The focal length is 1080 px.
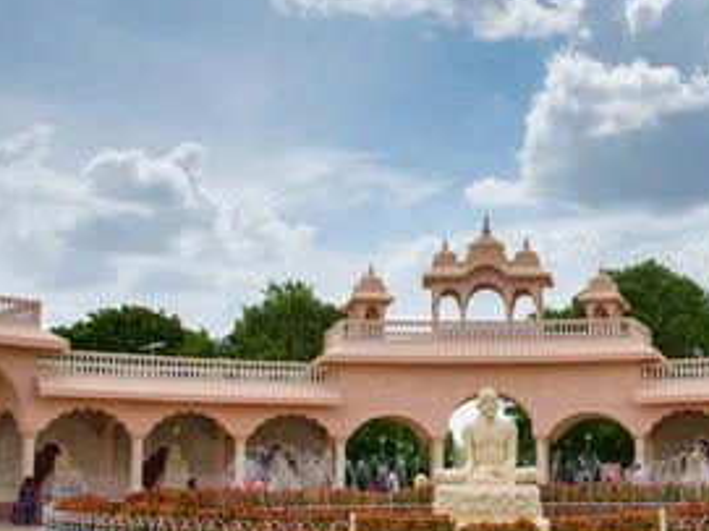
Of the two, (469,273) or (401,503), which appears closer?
(401,503)

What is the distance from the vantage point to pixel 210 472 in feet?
101

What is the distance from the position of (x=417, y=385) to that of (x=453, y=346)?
144 centimetres

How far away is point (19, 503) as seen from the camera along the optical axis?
2514cm

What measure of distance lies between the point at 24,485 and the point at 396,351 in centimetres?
940

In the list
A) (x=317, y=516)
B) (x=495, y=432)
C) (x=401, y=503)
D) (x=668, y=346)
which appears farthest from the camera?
(x=668, y=346)

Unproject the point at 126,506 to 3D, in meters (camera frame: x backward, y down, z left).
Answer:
(-13.51, 2.91, 2.71)

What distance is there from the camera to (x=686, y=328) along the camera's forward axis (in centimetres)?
4147

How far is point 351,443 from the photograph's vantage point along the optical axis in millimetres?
45437

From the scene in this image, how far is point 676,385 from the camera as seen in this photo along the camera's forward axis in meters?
27.5

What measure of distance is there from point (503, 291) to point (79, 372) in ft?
37.2

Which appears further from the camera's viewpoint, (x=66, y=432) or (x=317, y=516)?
(x=66, y=432)

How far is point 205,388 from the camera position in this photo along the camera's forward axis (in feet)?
91.7

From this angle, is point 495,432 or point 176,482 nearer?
point 495,432

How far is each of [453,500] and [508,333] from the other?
621 inches

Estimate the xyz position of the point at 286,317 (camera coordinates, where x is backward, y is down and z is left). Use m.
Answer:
(-50.11, 2.41, 3.02)

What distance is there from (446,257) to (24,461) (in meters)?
12.0

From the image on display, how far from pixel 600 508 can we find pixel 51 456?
1594 cm

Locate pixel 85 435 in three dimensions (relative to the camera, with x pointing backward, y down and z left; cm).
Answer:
(-2953, 448, 701)

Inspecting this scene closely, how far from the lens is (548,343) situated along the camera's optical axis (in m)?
28.3

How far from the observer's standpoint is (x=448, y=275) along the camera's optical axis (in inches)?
1187

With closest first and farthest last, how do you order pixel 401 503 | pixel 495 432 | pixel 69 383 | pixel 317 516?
pixel 317 516
pixel 495 432
pixel 401 503
pixel 69 383

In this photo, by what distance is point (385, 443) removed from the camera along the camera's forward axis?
47215mm
